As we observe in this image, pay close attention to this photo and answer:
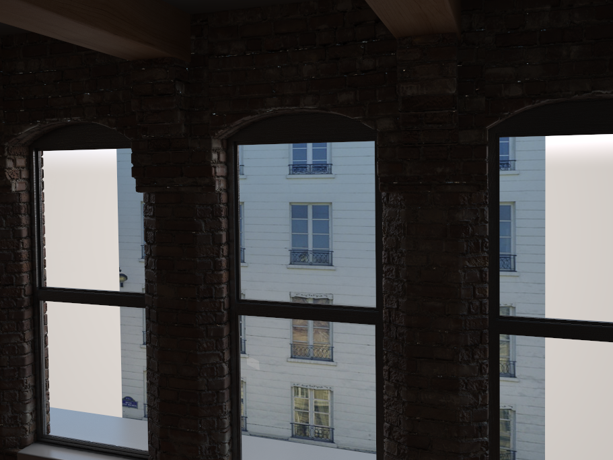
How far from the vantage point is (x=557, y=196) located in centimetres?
299

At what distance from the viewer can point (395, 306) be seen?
313 centimetres

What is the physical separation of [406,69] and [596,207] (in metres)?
1.16

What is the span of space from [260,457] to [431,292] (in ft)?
4.89

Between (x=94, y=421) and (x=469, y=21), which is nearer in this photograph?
(x=469, y=21)

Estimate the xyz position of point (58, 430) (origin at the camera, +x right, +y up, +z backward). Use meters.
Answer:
(-1.67, -1.35, -4.08)

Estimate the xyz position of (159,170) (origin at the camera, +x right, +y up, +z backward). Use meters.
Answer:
(-0.85, 0.34, -3.41)

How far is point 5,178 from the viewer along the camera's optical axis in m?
3.79

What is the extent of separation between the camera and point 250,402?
360 cm

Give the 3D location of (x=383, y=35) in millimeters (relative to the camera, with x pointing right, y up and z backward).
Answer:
(385, 975, -2944)

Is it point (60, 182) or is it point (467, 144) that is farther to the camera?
point (60, 182)

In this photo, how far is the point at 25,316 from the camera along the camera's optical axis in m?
3.98

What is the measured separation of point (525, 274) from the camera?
307cm

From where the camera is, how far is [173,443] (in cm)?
359

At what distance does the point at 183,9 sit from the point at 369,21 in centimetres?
102

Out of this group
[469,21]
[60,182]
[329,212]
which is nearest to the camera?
[469,21]

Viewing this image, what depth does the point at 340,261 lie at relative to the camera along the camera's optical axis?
3375 mm

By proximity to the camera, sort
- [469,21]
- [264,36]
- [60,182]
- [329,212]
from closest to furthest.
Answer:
[469,21] → [264,36] → [329,212] → [60,182]

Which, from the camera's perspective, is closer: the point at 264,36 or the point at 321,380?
the point at 264,36

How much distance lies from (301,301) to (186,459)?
1155 mm

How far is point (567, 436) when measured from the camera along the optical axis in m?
3.06

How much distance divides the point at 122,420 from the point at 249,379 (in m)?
0.97

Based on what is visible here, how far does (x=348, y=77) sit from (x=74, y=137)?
191cm
